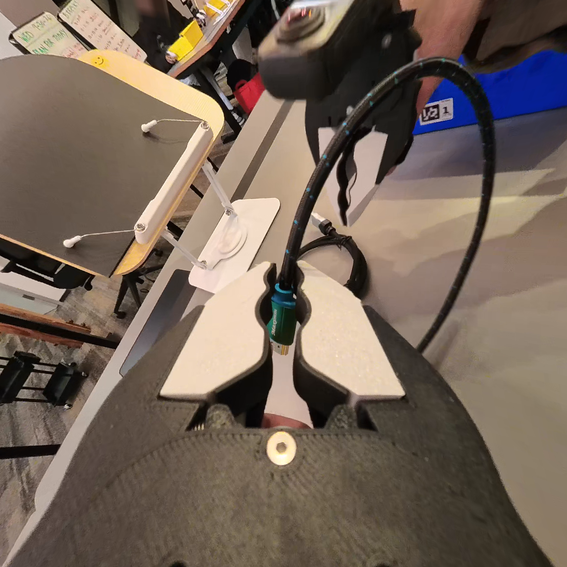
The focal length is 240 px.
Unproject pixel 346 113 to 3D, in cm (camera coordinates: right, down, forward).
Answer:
(5.0, -13.5, 18.9)

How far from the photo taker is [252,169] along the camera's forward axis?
0.602m

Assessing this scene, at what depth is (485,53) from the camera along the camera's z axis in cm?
20.0

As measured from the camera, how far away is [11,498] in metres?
1.725

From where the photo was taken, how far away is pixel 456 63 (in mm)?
97

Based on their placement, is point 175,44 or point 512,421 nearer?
point 512,421

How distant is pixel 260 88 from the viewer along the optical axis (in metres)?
2.387

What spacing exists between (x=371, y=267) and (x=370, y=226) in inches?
2.72

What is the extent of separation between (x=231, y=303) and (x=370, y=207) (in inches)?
12.82

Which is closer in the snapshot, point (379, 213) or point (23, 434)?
point (379, 213)

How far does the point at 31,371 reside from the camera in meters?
1.680

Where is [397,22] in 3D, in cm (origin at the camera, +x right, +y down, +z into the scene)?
(6.8, -15.6, 14.3)

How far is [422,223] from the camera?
11.91 inches

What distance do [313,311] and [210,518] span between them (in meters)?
0.062

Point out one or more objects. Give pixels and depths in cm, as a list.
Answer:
- blue bin (506,89): 27.5 cm
- green HDMI plug (282,319): 12.9 cm

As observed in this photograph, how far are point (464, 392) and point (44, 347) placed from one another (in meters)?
3.937

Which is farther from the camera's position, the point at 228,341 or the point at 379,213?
the point at 379,213

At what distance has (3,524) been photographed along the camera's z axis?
163.3 centimetres
